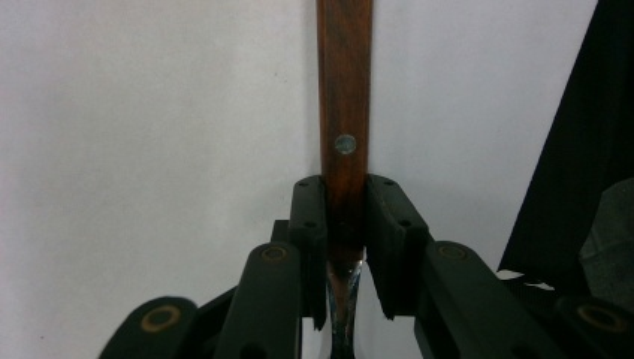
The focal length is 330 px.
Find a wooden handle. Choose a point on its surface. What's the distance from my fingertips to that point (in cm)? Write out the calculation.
Where the fingertips would meet: at (344, 201), depth ≈ 11.4 cm
Wooden handle: at (344, 15), depth ≈ 7.5 cm
Ahead = object depth − fingertip depth = 7.5 − 11.4 = -3.9 cm
Right of the fingertips ≈ -0.3 cm
Down from the fingertips ≈ -4.5 cm
Total distance = √(ahead² + right² + down²) = √((-3.9)² + (-0.3)² + (-4.5)²) = 6.0 cm
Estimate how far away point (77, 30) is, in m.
0.097
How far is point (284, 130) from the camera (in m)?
0.104
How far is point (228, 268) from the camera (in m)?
0.113
